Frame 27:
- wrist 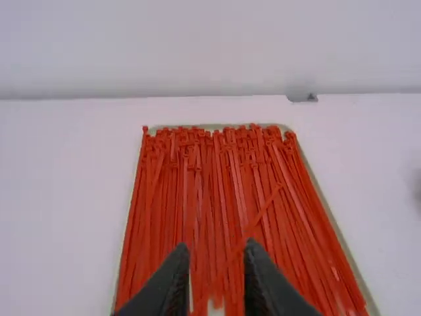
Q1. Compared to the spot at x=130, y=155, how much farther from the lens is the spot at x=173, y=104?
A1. 4 inches.

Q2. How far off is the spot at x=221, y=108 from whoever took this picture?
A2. 20 inches.

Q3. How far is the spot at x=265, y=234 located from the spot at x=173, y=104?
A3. 13 inches.

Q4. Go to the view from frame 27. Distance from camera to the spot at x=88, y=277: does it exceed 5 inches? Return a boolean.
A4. True

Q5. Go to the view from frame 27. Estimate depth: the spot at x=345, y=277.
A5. 11 inches.

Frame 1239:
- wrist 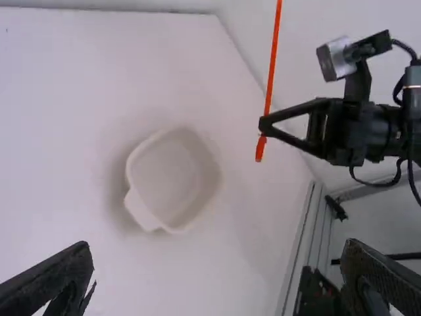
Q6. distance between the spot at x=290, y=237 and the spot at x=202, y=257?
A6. 13 inches.

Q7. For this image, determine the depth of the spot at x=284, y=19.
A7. 32 inches.

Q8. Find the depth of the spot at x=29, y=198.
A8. 11 inches.

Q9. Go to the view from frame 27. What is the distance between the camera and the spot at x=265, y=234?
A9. 12 inches.

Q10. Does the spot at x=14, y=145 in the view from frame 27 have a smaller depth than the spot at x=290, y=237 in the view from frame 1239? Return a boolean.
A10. True

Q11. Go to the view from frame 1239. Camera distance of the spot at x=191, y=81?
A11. 24 inches.

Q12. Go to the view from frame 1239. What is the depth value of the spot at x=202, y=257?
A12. 17 inches.

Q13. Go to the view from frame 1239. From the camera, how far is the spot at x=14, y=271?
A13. 10 inches.

